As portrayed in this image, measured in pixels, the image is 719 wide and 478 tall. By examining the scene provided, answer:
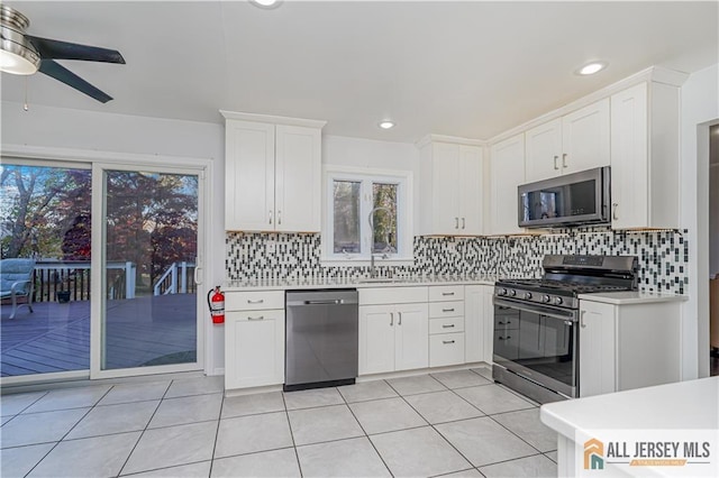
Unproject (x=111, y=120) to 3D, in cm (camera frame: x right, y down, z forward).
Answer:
(-222, -106, 328)

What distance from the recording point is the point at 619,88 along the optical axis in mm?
2596

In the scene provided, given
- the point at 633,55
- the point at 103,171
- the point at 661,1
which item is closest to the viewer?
the point at 661,1

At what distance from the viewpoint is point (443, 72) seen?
2500 mm

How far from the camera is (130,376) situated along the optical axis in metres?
3.34

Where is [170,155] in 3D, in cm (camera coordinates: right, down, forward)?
(-177, -78, 343)

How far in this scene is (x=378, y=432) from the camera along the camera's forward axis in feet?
7.84

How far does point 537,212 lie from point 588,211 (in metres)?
0.51

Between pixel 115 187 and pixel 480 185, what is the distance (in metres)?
3.64

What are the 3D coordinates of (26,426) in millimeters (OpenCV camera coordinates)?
(-2235, 1263, 2461)

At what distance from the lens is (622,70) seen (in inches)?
96.0

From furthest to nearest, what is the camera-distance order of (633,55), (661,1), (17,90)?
1. (17,90)
2. (633,55)
3. (661,1)

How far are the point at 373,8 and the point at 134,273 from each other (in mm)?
3044

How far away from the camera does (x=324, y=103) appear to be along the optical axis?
3.02 metres

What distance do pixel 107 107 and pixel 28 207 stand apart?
1.09 meters

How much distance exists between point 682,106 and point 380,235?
2.69 metres

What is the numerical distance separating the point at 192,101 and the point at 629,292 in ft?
12.0

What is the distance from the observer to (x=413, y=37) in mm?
2086

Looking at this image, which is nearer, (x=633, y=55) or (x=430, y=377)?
(x=633, y=55)

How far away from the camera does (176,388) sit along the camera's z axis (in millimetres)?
3164

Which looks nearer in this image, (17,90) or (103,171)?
(17,90)

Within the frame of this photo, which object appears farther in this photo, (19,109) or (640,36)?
(19,109)

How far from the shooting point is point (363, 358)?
329cm
